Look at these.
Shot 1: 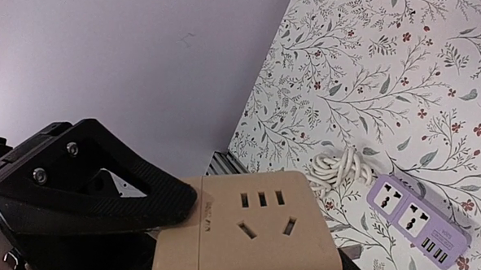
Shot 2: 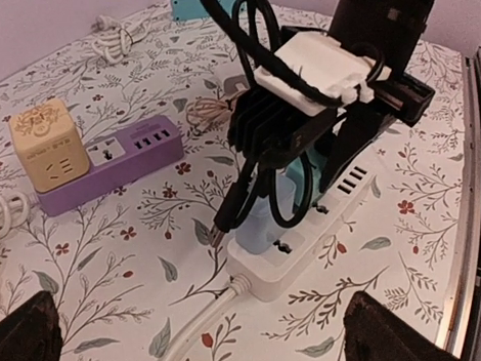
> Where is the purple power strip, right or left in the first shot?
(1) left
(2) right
2
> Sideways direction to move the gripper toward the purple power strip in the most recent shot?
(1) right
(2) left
2
